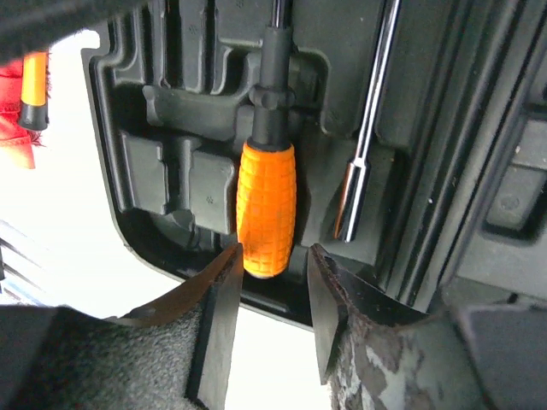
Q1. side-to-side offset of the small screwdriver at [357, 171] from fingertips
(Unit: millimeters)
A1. 31 millimeters right

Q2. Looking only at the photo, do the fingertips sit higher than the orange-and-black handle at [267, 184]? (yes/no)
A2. no

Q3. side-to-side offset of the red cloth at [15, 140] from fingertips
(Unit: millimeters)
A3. 163 millimeters left

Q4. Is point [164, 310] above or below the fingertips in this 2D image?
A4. below

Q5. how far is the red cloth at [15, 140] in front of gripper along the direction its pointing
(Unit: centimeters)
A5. approximately 8.3 centimeters

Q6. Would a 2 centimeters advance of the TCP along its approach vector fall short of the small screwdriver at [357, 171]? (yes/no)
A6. no

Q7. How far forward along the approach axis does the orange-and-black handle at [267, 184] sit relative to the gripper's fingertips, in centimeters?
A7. approximately 1.0 centimeters

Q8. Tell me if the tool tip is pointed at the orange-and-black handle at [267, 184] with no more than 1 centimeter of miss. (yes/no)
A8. no

